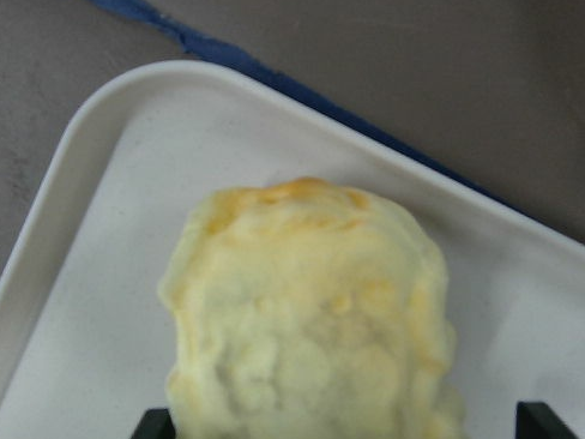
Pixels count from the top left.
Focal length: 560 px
The photo places pixel (377, 353) at a depth of 118 mm.
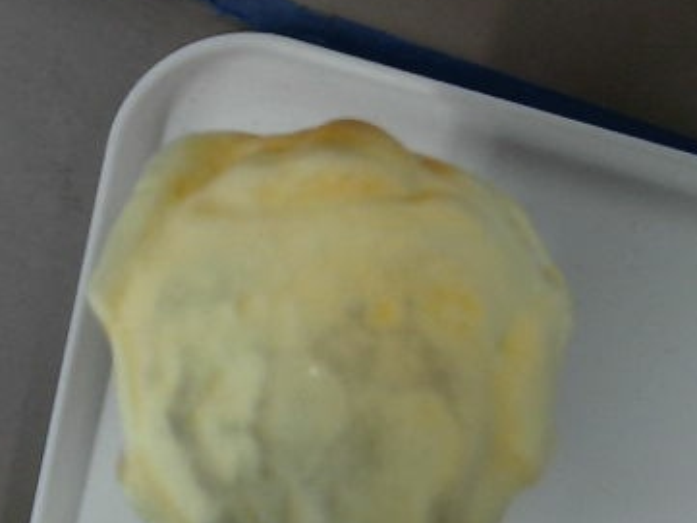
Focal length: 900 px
The photo places pixel (87, 209) at a depth of 222 mm.
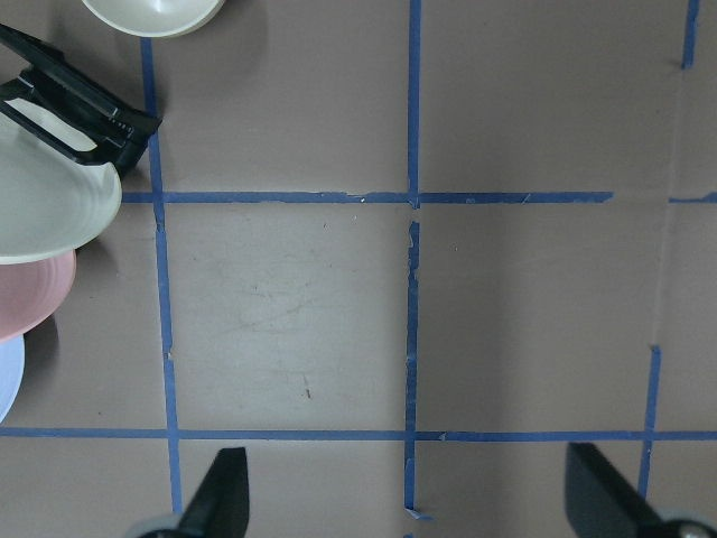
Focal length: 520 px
The photo places pixel (691, 380) at a depth of 512 mm.
